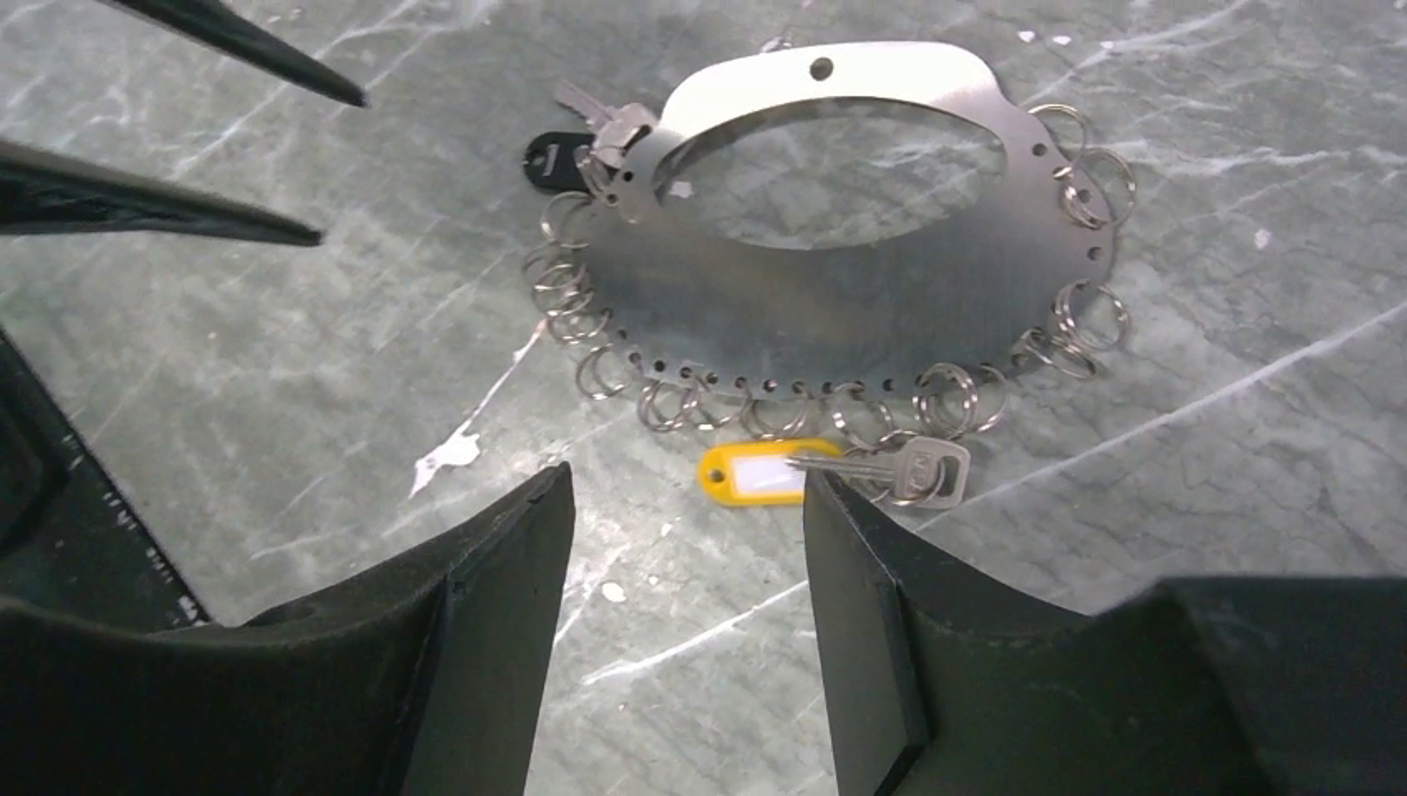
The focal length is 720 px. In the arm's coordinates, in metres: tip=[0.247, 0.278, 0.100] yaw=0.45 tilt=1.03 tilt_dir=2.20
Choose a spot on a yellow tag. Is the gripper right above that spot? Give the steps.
Yellow tag: at (749, 476)
Where the gripper would land: (775, 488)
Error right in the image ≈ -0.008 m
Error up in the image ≈ 0.004 m
Image right, in the arm's axes = (cos(yaw), sin(yaw)) = (cos(0.45), sin(0.45)) = (0.900, 0.435)
Image up, in the arm's axes = (-sin(yaw), cos(yaw)) = (-0.435, 0.900)
Move = error right × image right + error up × image up = -0.008 × (0.900, 0.435) + 0.004 × (-0.435, 0.900) = (-0.009, 0.000) m
Target = tip + move = (0.247, 0.278) + (-0.009, 0.000) = (0.238, 0.278) m
Distance to move = √((-0.009)² + 0.000²) = 0.009 m
Lined up (within 0.02 m)? 0.009 < 0.02, so yes
